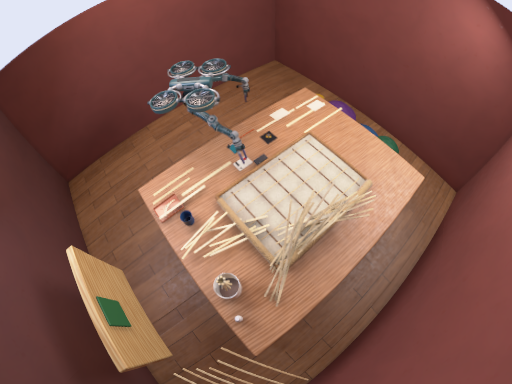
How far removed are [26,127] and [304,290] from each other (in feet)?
11.57

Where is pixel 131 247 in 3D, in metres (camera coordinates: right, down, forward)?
(-1.405, 0.626, 2.416)

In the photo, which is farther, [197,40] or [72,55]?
[197,40]

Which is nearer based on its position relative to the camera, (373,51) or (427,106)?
(427,106)

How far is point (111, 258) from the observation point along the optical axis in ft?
7.70

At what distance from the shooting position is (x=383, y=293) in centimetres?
206.1

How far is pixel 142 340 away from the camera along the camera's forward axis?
1.09 meters

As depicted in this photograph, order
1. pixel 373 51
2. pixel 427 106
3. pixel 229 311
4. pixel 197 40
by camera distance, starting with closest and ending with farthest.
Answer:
1. pixel 229 311
2. pixel 427 106
3. pixel 373 51
4. pixel 197 40

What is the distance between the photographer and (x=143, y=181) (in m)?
2.85

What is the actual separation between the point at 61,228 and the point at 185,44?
112.05 inches

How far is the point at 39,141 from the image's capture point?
7.202 ft

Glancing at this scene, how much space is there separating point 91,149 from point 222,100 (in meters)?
2.15

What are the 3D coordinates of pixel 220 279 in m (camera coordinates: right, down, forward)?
(-0.192, 0.473, 1.231)

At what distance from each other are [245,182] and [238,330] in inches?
43.63

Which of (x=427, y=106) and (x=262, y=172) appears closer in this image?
(x=262, y=172)

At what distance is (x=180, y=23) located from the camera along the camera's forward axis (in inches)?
99.73

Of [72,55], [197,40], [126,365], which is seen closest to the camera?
[126,365]

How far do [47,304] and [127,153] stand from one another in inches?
95.82

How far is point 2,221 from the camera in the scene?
3.559 feet

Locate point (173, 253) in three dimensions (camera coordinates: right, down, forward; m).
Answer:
(-0.870, 0.649, 2.379)

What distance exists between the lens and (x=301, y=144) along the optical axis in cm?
208.7

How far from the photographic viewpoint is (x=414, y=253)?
7.338 feet

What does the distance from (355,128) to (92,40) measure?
310.0 centimetres
